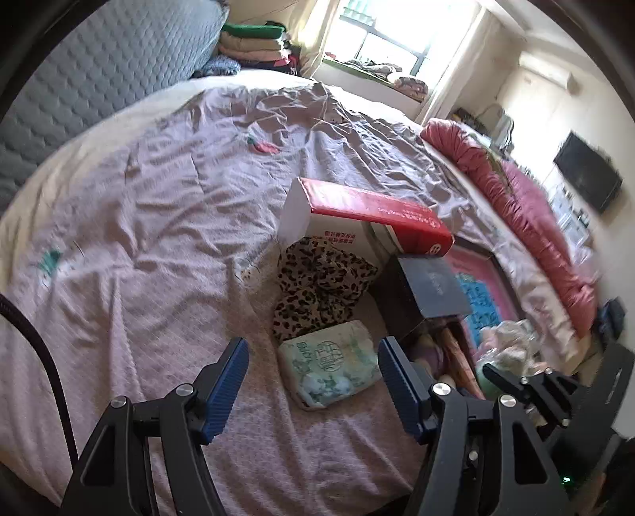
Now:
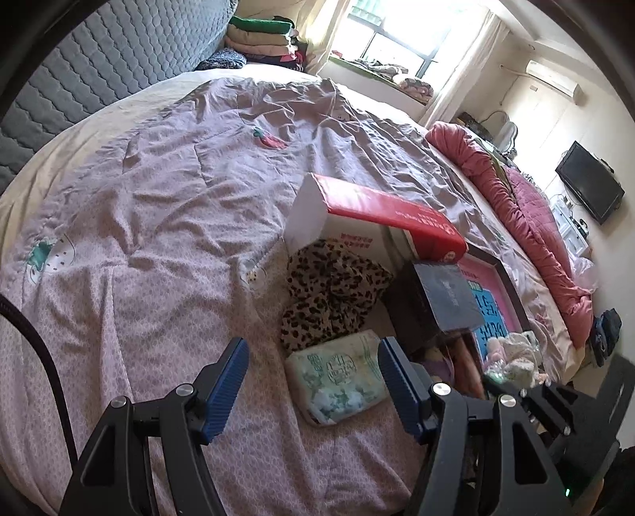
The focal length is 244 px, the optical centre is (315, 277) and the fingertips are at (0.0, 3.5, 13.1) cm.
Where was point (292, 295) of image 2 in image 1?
[282, 289]
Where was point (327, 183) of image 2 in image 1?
[312, 185]
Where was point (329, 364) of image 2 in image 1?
[317, 351]
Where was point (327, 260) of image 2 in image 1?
[313, 256]
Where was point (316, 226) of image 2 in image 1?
[302, 225]
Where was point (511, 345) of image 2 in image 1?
[503, 334]
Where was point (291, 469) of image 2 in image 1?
[282, 449]
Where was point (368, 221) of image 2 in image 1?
[350, 218]
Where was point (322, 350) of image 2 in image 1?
[310, 338]
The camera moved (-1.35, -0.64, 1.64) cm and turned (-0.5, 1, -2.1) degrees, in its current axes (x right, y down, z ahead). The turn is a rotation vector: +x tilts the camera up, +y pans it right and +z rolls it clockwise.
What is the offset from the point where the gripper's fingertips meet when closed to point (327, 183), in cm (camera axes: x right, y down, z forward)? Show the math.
Same point in image 1: (312, 185)
Lens distortion: small
Without the rotation = (312, 185) rotated by (0.5, -1, 2.1) degrees = (311, 182)
Disparity in x = 311 - 327 = -16 px
Pixels from centre = 311 - 315 = -4 px
Depth = (focal length × move right - pixels from centre × move ahead) / disparity = (244 × (-1.35) - (-4) × 1.64) / (-16) = (-329.4 - (-6.56)) / (-16) = -322.84 / (-16) = 20.2 cm
Right of the camera ≈ 1.0 cm
Down from the camera ≈ -8.2 cm
From the fingertips = (right, down, depth) - fingertips = (1.0, -8.2, 20.2) - (0.0, 3.5, 13.1) = (1.0, -11.7, 7.1) cm
Between the fingers? no
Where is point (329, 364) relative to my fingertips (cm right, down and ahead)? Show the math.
Same point in image 1: (317, 351)
Lens distortion: small
Without the rotation = (317, 351) rotated by (0.5, -1, 2.1) degrees = (310, 349)
Disparity in x = 310 - 329 = -19 px
Pixels from centre = 310 - 315 = -5 px
Depth = (focal length × move right - pixels from centre × move ahead) / disparity = (244 × (-1.35) - (-5) × 1.64) / (-19) = (-329.4 - (-8.2)) / (-19) = -321.2 / (-19) = 16.9 cm
Right of the camera ≈ 1.0 cm
Down from the camera ≈ 6.3 cm
From the fingertips = (right, down, depth) - fingertips = (1.0, 6.3, 16.9) - (0.0, 3.5, 13.1) = (1.0, 2.8, 3.8) cm
Between the fingers? no
